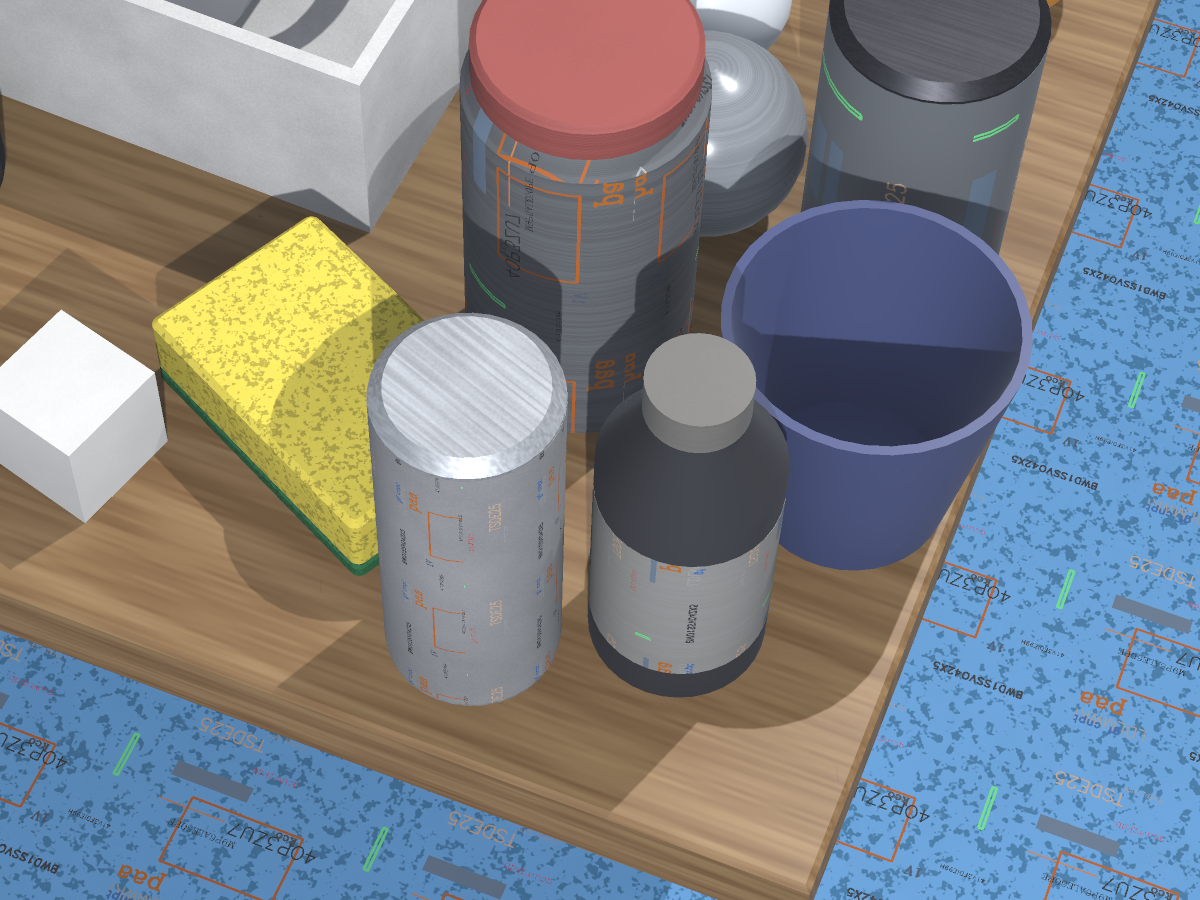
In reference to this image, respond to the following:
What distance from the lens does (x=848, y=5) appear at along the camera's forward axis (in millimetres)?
837

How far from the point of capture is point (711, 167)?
2.931 feet

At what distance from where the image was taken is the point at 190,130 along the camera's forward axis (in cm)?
93.7

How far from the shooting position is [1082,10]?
39.41 inches

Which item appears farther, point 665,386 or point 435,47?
point 435,47

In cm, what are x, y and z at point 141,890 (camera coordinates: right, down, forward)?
(-28.2, 27.1, 174.6)

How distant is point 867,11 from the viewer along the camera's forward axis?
83.6 cm

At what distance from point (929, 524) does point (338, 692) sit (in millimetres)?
185

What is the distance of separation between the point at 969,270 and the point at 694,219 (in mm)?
83

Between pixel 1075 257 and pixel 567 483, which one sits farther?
pixel 1075 257

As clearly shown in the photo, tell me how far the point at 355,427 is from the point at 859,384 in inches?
6.33

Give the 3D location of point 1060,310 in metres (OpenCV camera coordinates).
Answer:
(0.325, -0.098, 2.002)

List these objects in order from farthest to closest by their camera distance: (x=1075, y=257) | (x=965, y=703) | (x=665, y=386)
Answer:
(x=1075, y=257) > (x=965, y=703) > (x=665, y=386)

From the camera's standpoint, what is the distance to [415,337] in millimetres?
754

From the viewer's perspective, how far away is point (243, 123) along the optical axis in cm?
92.0

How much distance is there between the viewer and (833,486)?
0.82m

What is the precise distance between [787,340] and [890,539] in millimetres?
70

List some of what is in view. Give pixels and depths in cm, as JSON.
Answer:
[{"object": "cup", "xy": [876, 369], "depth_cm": 89.1}, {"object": "can", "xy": [469, 504], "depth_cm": 74.6}]
